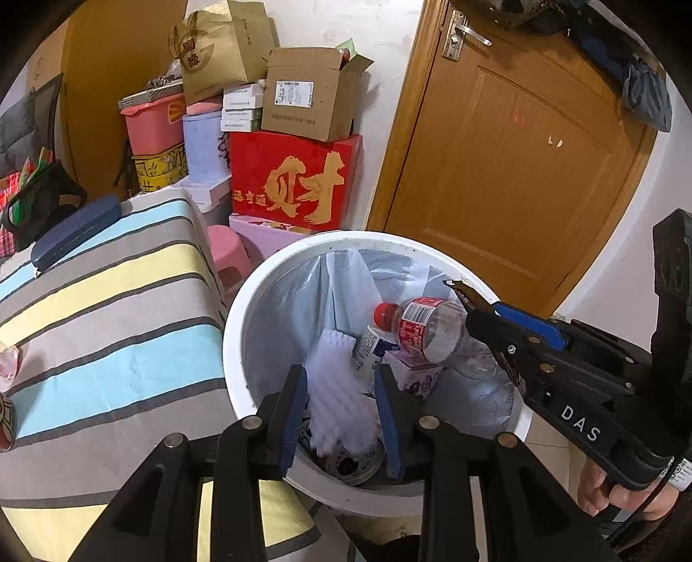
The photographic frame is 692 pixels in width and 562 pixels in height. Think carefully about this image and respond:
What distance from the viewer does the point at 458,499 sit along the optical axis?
4.4cm

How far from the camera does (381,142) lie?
0.723m

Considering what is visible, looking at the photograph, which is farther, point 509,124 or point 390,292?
point 509,124

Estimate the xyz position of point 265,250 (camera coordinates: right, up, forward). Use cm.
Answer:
(-27.4, 18.7, 90.0)

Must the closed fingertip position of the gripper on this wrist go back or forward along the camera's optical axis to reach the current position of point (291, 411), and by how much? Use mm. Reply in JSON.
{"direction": "back", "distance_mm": 47}

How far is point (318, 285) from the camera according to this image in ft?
0.820

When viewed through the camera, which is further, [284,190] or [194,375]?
[284,190]

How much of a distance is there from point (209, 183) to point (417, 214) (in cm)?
70.7

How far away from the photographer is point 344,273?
0.261 m

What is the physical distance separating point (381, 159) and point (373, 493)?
2.848ft

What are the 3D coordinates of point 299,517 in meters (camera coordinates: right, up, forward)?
(-0.022, -0.109, 0.102)

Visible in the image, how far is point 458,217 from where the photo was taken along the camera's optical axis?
0.796m

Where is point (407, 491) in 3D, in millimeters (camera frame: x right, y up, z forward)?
(37, -108, 122)

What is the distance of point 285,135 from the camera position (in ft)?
2.040

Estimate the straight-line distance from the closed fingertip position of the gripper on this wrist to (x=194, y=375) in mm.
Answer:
91

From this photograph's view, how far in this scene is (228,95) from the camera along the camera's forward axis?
21.09 inches

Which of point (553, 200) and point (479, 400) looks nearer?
point (479, 400)

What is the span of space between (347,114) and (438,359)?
2.213 ft

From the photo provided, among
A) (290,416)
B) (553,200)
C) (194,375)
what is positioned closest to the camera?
(290,416)

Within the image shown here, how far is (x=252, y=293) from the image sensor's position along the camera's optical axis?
180 millimetres

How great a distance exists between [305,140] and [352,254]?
55.5 centimetres

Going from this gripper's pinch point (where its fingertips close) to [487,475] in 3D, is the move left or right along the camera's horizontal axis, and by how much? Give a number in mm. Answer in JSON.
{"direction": "right", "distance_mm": 41}

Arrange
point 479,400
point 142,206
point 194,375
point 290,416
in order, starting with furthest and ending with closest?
point 142,206
point 479,400
point 194,375
point 290,416

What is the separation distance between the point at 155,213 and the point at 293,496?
1.032 ft

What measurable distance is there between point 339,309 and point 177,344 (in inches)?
6.65

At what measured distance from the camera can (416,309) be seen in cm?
23.2

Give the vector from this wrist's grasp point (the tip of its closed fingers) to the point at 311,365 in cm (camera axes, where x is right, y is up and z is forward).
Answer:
(-2.9, -2.2, 11.2)
